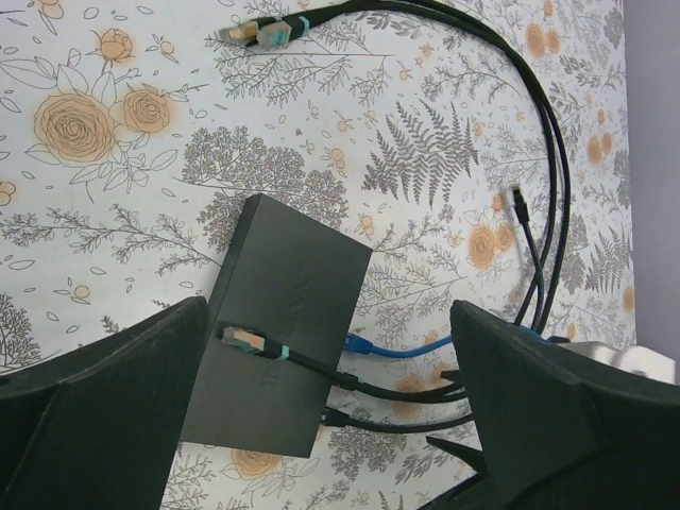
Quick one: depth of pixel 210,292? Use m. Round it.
about 0.28m
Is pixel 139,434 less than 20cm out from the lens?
yes
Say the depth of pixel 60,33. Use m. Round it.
about 0.23m
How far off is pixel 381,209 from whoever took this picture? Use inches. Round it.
about 14in
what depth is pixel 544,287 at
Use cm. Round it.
about 50cm
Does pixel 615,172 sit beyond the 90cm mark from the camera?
no
